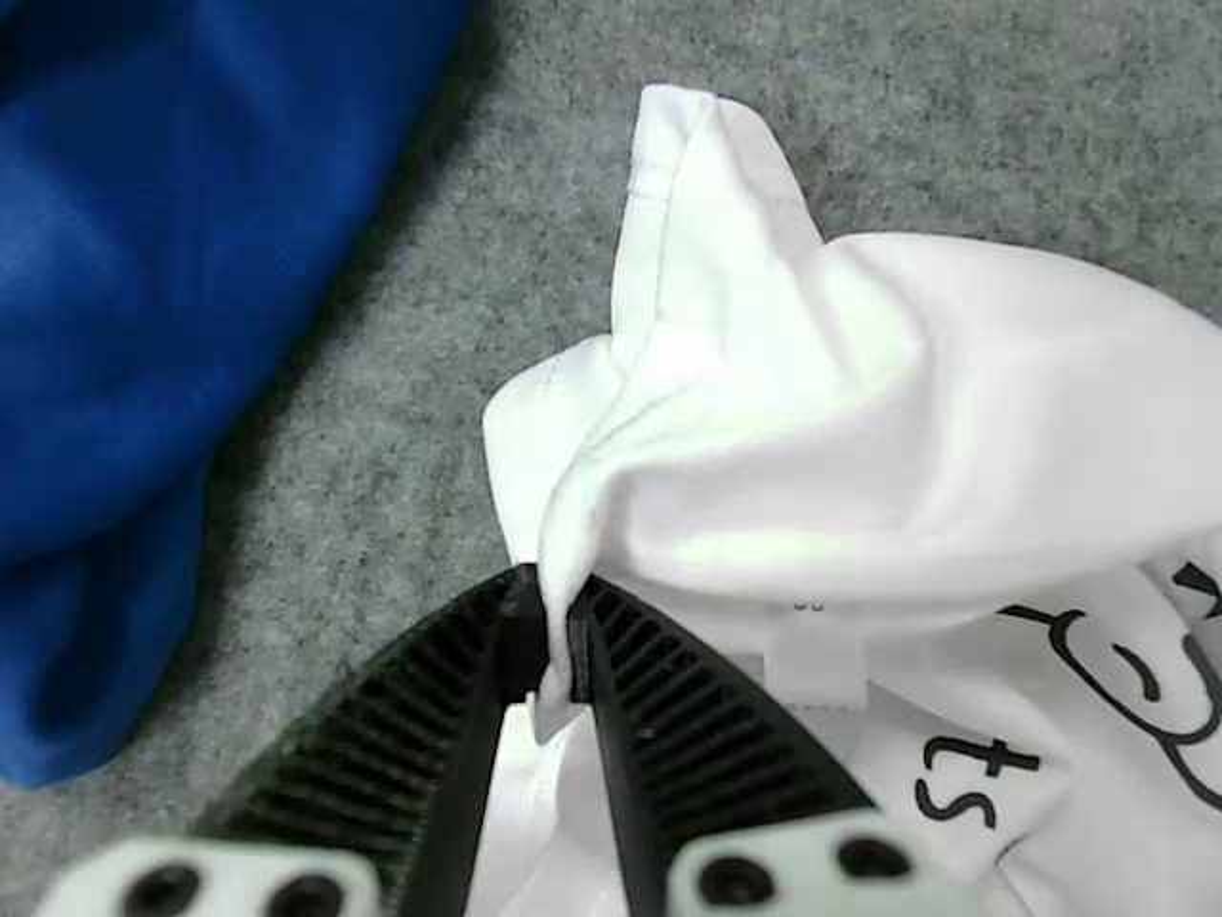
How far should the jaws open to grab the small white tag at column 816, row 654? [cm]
Approximately 1.6 cm.
